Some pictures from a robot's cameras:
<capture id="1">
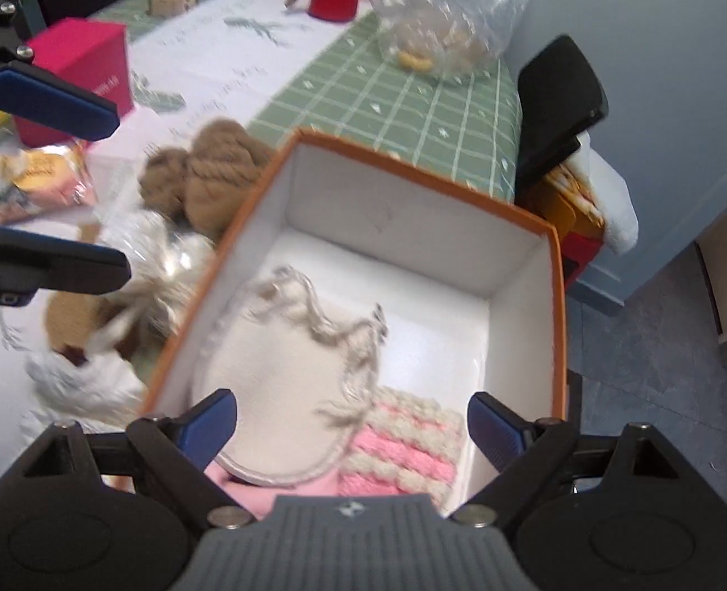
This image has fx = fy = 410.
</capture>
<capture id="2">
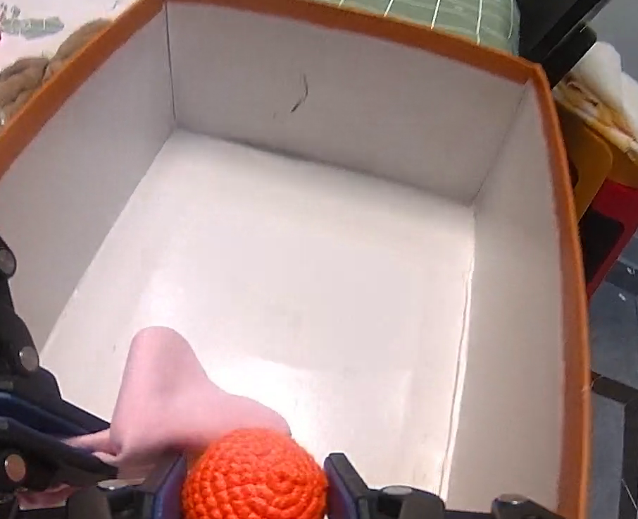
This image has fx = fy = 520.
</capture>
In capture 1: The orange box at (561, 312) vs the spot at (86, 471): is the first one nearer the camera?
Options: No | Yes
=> No
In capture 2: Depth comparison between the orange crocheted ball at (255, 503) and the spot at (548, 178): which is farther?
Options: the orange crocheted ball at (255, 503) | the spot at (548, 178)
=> the spot at (548, 178)
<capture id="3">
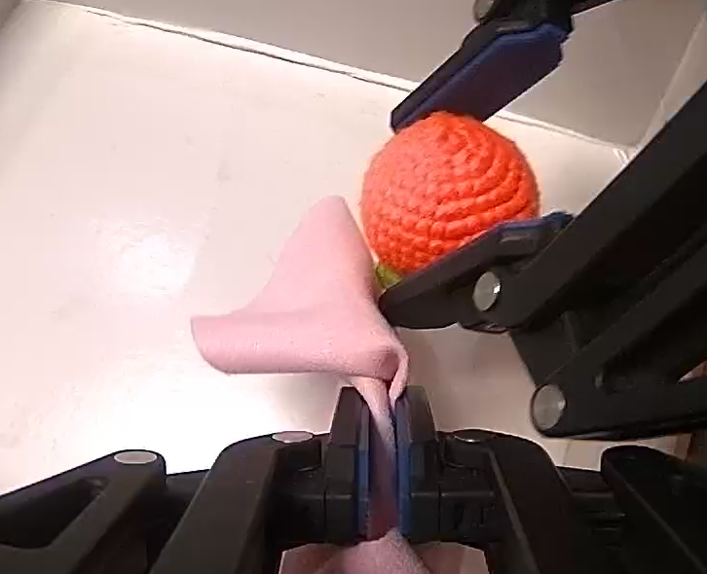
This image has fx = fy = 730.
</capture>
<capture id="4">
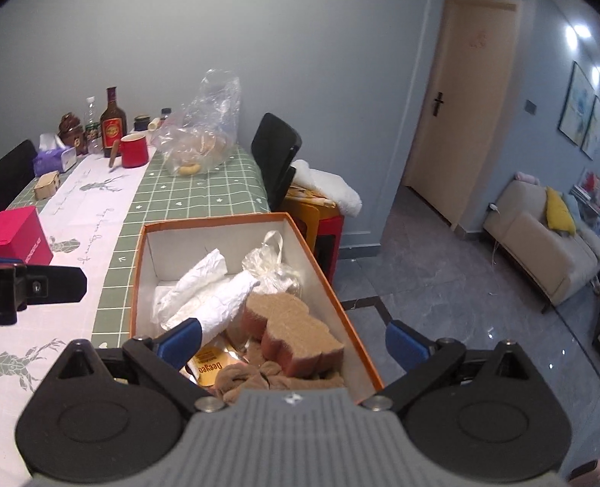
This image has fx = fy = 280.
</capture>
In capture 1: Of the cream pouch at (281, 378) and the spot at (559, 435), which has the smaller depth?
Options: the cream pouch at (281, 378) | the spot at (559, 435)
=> the spot at (559, 435)
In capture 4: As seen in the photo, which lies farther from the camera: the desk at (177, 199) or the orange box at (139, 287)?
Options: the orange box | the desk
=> the desk
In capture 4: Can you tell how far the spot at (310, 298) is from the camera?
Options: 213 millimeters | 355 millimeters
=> 355 millimeters
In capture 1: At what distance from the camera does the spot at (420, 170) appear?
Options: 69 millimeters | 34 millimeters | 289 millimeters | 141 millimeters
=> 289 millimeters
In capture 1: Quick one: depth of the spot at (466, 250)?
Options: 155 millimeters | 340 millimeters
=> 340 millimeters
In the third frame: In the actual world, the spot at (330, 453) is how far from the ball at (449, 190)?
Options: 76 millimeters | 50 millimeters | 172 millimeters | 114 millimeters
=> 76 millimeters
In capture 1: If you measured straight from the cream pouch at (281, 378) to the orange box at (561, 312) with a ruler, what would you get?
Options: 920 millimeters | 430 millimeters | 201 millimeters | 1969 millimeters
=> 201 millimeters
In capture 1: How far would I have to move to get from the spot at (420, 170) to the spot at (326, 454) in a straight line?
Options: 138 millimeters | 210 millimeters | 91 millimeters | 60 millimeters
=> 210 millimeters
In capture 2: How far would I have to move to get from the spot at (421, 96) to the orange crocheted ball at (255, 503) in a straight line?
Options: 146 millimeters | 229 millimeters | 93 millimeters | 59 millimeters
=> 229 millimeters
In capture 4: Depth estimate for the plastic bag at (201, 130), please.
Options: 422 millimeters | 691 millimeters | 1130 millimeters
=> 691 millimeters
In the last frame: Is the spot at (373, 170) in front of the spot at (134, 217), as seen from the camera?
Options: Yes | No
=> No
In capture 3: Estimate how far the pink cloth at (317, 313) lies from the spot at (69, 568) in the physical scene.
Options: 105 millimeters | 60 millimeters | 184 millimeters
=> 105 millimeters
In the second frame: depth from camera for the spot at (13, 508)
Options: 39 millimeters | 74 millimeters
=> 74 millimeters
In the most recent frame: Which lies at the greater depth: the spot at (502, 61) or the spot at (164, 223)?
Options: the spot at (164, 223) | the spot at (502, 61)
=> the spot at (502, 61)
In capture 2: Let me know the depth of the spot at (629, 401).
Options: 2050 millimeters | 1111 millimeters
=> 1111 millimeters
